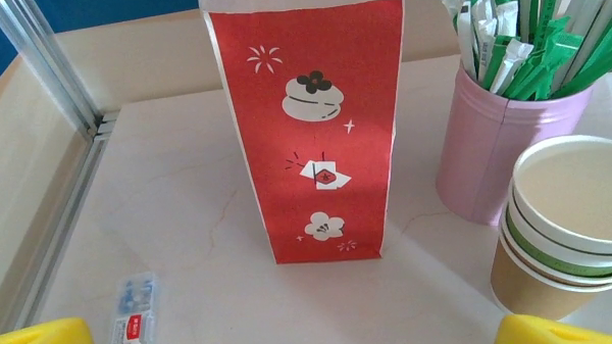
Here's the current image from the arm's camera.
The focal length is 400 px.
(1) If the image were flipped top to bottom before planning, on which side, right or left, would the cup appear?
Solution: Right.
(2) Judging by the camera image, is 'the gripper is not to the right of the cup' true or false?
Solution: True.
